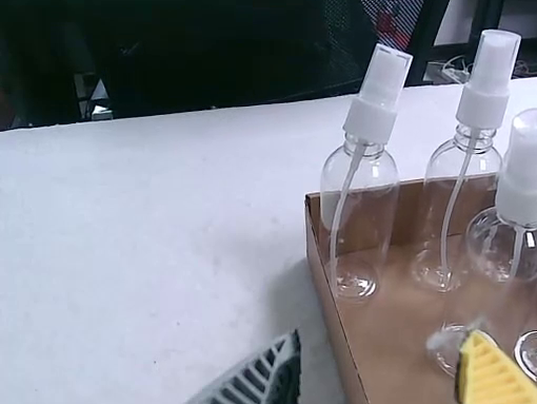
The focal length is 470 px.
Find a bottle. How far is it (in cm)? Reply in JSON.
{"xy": [359, 177], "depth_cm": 24.9}
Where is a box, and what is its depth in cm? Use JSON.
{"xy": [377, 323], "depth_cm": 29.9}
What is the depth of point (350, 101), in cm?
52.1
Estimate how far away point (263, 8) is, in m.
0.587
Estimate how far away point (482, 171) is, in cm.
26.1
